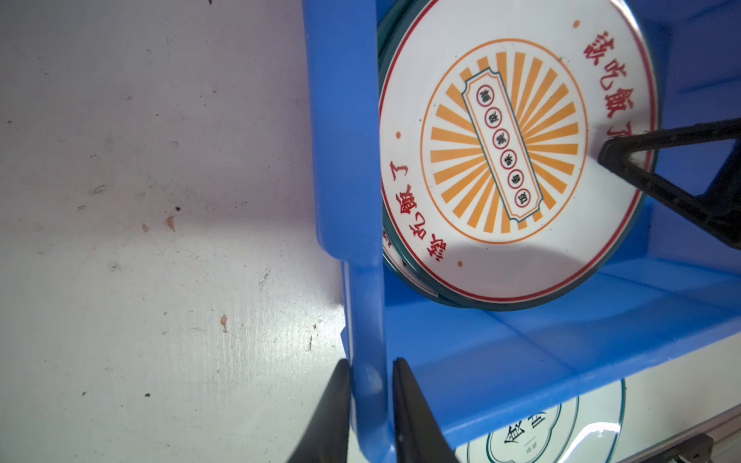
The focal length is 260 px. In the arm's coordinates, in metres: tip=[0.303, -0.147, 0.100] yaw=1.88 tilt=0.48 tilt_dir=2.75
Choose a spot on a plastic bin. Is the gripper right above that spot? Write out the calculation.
Plastic bin: at (657, 306)
Going straight down, the gripper lands at: (370, 377)
Gap right in the image ~ 0.213 m
Gap up in the image ~ -0.008 m (measured in the arm's xy plane; from this camera angle, the point appears above the landing spot)
Image right, in the arm's axes = (cos(yaw), sin(yaw)) = (cos(1.88), sin(1.88)) = (-0.304, 0.953)
Image up, in the arm's axes = (-sin(yaw), cos(yaw)) = (-0.953, -0.304)
Move = gap right * image right + gap up * image up = 0.213 * (-0.304, 0.953) + (-0.008) * (-0.953, -0.304) = (-0.057, 0.205) m
Goal = tip + move = (0.303, -0.147) + (-0.057, 0.205) = (0.246, 0.058) m
Distance to move = sqrt((-0.057)**2 + 0.205**2) = 0.213 m
Lined up (within 0.02 m)? 0.213 >= 0.02, so no
